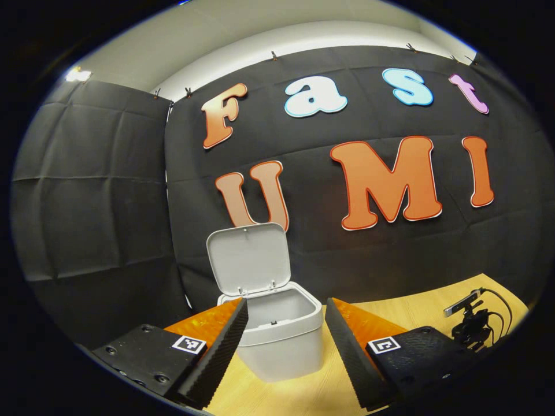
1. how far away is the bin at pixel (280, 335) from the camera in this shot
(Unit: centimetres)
29.1 centimetres
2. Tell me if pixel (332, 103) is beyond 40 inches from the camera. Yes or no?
no
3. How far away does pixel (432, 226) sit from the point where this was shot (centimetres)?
49.2 centimetres
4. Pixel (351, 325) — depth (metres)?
0.089 metres
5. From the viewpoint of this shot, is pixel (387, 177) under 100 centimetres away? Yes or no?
yes
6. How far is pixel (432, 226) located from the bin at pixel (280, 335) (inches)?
24.9 inches
